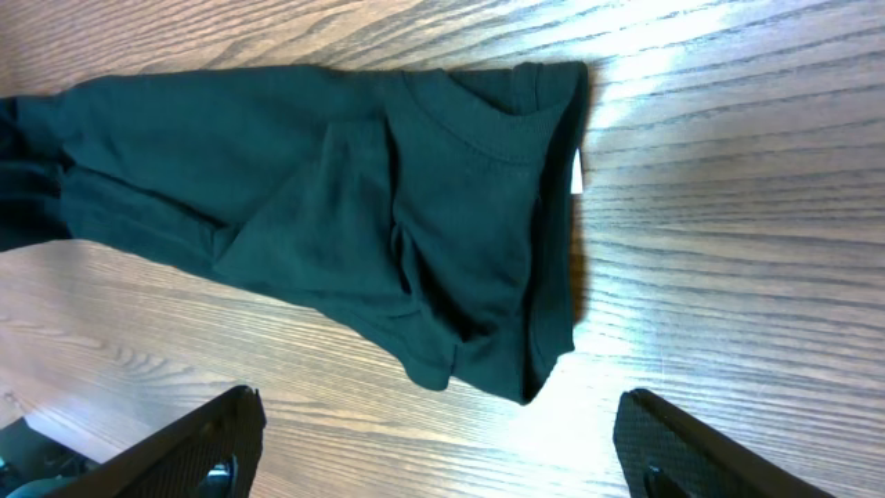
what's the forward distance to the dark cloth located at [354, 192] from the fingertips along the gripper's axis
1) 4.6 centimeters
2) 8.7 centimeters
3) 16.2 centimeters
3)
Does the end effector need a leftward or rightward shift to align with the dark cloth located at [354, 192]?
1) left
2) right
1)
